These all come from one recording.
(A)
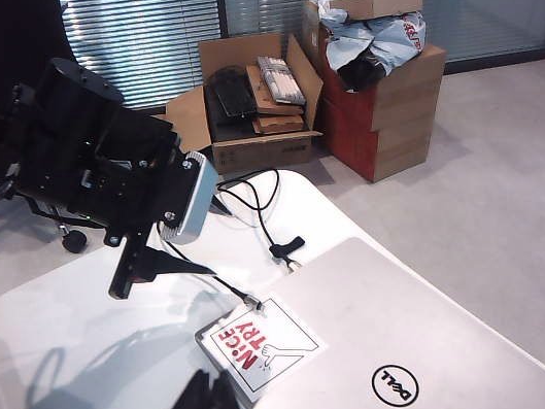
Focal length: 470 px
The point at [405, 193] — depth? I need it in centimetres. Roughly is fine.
About 177 centimeters.

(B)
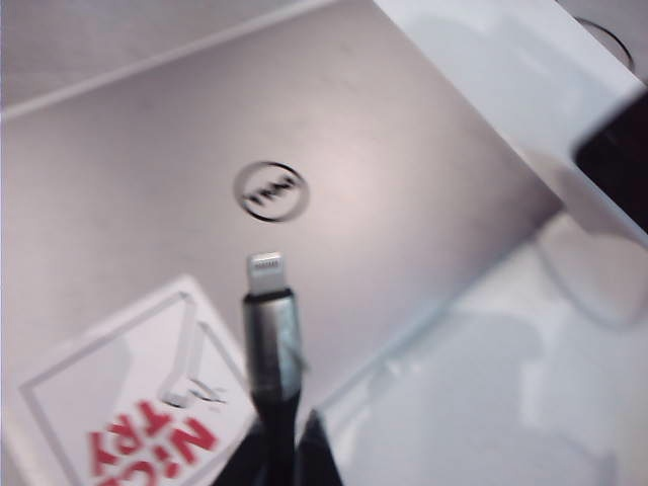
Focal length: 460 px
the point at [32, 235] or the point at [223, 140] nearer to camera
The point at [32, 235].

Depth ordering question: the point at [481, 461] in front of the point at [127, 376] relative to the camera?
No.

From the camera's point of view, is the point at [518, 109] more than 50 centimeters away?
No.

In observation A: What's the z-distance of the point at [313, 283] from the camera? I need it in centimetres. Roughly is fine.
About 51 centimeters.

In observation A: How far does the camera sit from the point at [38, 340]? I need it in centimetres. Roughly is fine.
About 49 centimeters.

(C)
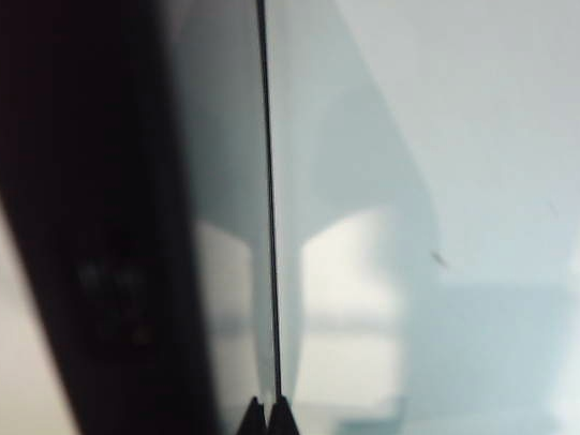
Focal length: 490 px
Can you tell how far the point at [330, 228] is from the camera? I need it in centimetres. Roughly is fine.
About 13 centimeters.

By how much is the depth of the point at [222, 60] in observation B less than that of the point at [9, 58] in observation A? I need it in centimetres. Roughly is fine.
93 centimeters.

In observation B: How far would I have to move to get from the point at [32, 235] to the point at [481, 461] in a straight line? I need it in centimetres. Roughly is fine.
About 26 centimeters.

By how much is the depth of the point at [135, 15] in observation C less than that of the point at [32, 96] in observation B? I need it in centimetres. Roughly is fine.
94 centimeters.

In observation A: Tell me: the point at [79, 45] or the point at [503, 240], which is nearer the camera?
The point at [503, 240].

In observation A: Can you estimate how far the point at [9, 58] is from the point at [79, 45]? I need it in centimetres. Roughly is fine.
About 87 centimeters.

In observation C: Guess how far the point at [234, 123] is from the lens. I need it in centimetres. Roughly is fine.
About 12 centimeters.

